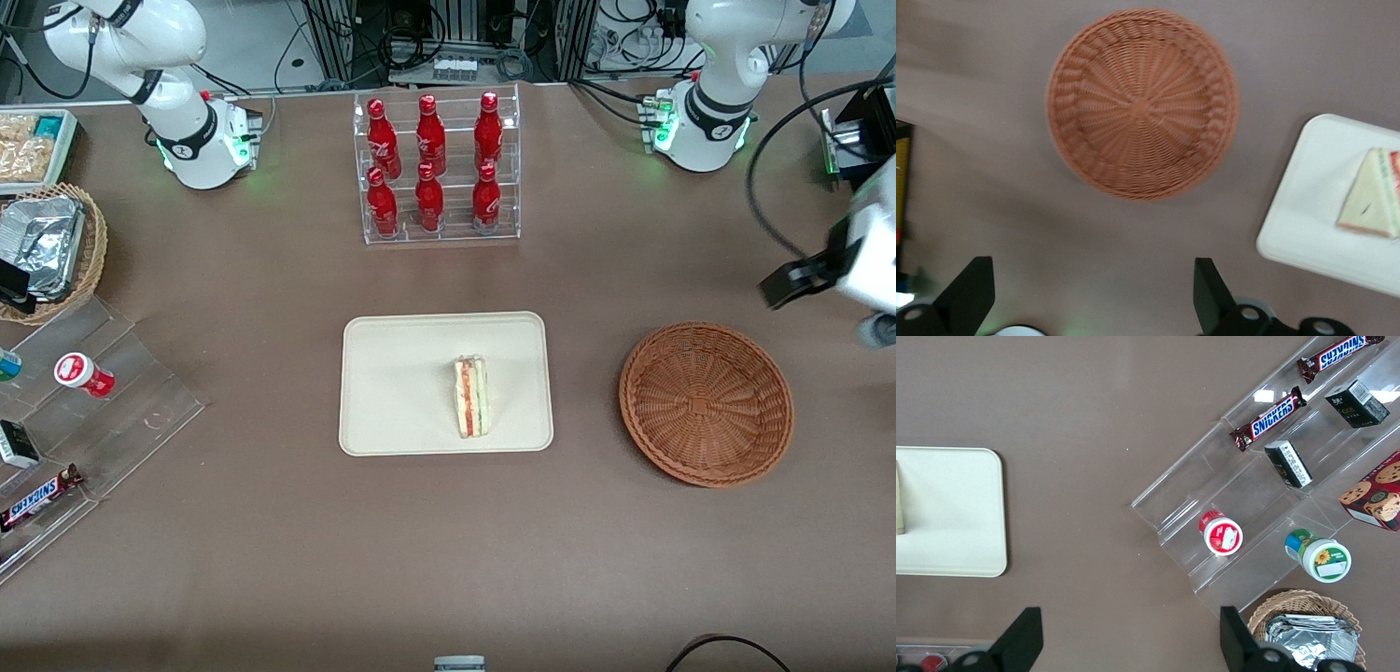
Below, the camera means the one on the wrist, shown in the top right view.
Prompt: Can you estimate how wide the basket located at x=1142, y=105 actually is? Roughly is fine.
Response: 29 cm wide.

Prompt: Camera-to-basket located at x=1142, y=105 range? Roughly is fine.
Response: The depth is 57 cm.

Prompt: What is the distance between the camera and the tray located at x=1319, y=219? Roughly is fine.
Response: Its depth is about 58 cm.

